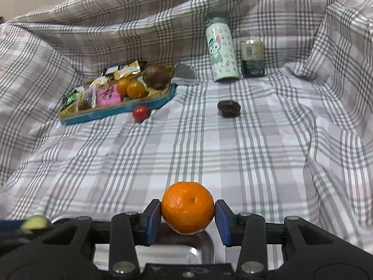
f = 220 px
Input: Quick one: depth of the tomato at [140, 113], in cm? No need to be exact.
Output: Roughly 42 cm from the viewpoint.
Input: From this vantage point, how far off is the snack tray at [122, 109], in cm? No need to be exact.
Output: Maybe 46 cm.
Input: What depth would a depth sensor at the camera report for the plaid-sheeted bed at [213, 152], in cm? No need to be exact.
Output: Looks like 33 cm.
Input: Range to the can at [253, 58], in cm? No need to be exact.
Output: About 48 cm.
Input: The dark fruit at [228, 108] width, in cm? No need to be exact.
Output: roughly 4 cm
